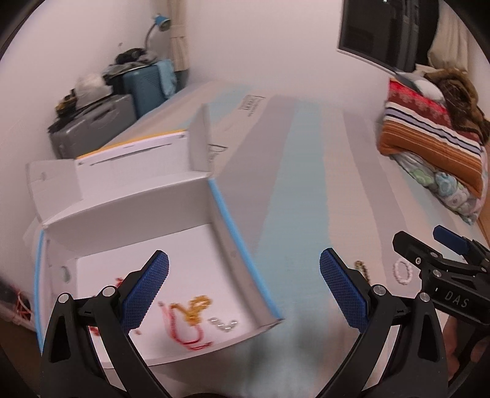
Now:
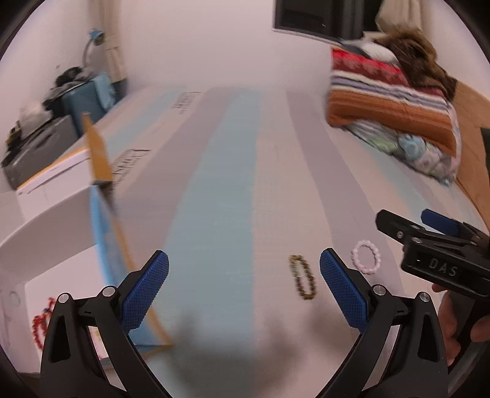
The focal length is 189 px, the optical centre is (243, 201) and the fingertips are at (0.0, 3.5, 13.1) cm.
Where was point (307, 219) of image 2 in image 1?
[366, 234]
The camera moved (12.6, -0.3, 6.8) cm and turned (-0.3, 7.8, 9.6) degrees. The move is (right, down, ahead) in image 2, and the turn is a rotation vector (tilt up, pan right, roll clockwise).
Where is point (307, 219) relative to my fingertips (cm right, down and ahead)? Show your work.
Match in image 1: (366, 234)
Lens distortion: too large to triangulate
Depth ≈ 34.9 cm
Right of the camera ≈ 12.4 cm
Down from the camera ≈ 3.5 cm
Offset = (right, down, depth) − fingertips = (12.4, 3.5, 34.9) − (0.0, 3.5, 13.1) = (12.4, 0.0, 21.8) cm
Is that point where the fingertips would close? no
